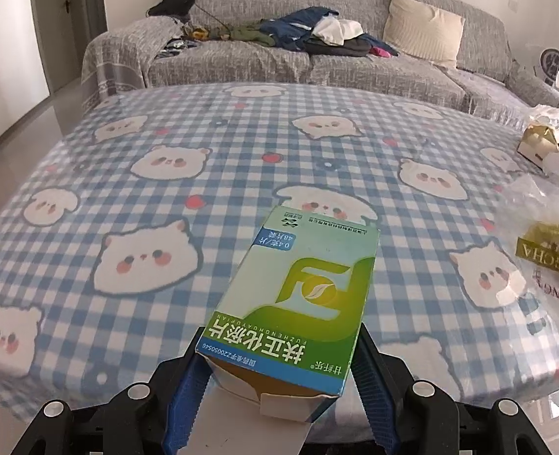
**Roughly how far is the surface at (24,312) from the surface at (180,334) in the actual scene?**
0.167 m.

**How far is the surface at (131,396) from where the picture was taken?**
0.067 m.

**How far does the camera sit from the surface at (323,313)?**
0.093 m.

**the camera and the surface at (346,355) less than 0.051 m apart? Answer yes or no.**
No.

